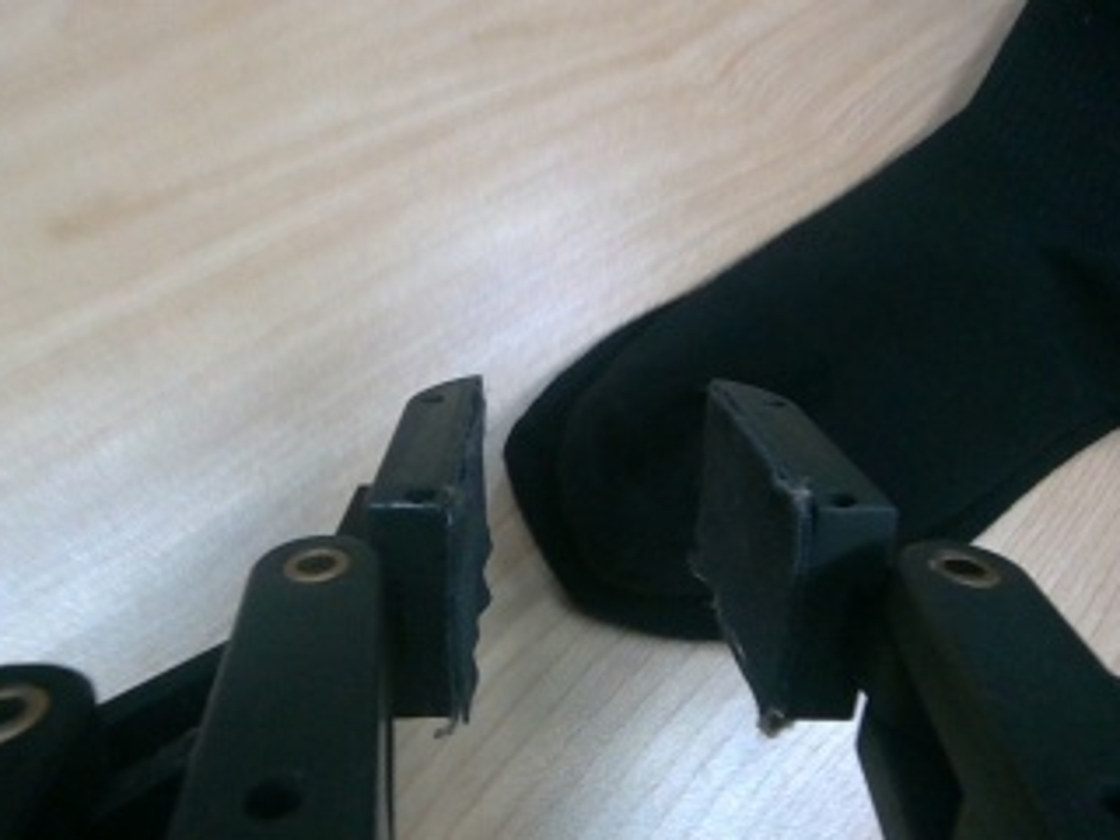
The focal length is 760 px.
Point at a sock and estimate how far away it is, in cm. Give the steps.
Location: (985, 306)
Endpoints: (827, 208), (1039, 478)
Apparent size = √((1039 − 827)² + (478 − 208)²) = 343 px
Real size ≈ 8.4 cm
Distance = focal length × real size ÷ apparent size = 760 × 8.4 ÷ 343 = 18.6 cm
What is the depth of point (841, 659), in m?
0.079
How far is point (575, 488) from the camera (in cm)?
15.4
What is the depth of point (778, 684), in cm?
8.1
